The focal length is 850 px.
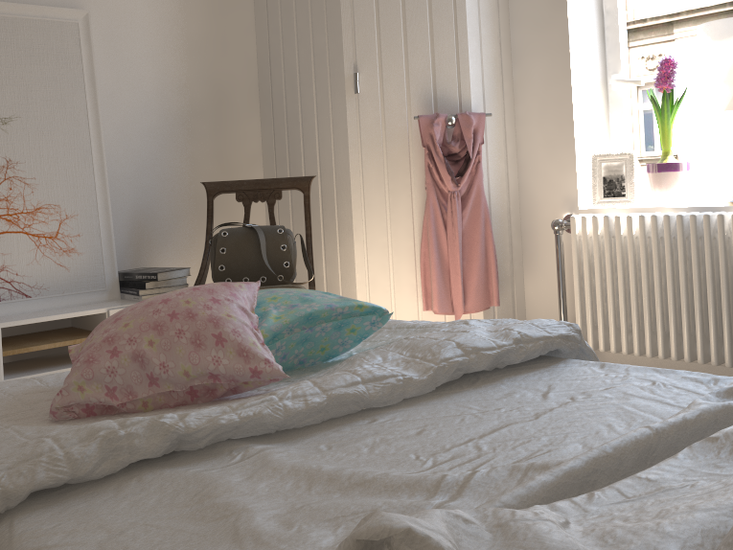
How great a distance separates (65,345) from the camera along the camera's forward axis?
2.98m

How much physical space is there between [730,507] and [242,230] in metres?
2.57

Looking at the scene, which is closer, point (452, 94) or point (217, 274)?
point (217, 274)

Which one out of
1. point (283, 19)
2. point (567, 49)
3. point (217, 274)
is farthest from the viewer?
point (283, 19)

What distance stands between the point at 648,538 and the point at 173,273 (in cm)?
280

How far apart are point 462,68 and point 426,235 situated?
0.70 m

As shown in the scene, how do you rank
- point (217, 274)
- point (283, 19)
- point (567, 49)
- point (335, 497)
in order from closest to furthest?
point (335, 497) < point (217, 274) < point (567, 49) < point (283, 19)

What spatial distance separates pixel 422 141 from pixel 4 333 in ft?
5.82

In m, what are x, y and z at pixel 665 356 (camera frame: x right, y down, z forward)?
(1.06, 0.29, 3.12)

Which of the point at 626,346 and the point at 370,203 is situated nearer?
the point at 626,346

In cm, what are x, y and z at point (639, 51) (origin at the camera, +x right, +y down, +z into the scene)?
(112, -92, 346)

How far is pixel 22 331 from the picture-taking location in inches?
125

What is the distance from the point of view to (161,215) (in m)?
3.58

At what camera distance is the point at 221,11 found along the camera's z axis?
12.2 ft

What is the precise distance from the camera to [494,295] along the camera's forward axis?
3.50 meters

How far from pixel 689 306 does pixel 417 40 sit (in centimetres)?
146

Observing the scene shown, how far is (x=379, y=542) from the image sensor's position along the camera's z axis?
54cm

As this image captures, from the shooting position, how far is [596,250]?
326 cm

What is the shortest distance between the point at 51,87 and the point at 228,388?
7.38 feet

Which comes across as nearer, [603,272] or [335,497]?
[335,497]

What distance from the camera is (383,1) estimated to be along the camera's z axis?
134 inches

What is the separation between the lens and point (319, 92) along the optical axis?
358 cm

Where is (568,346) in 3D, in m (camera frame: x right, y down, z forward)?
(0.39, 0.14, 1.69)
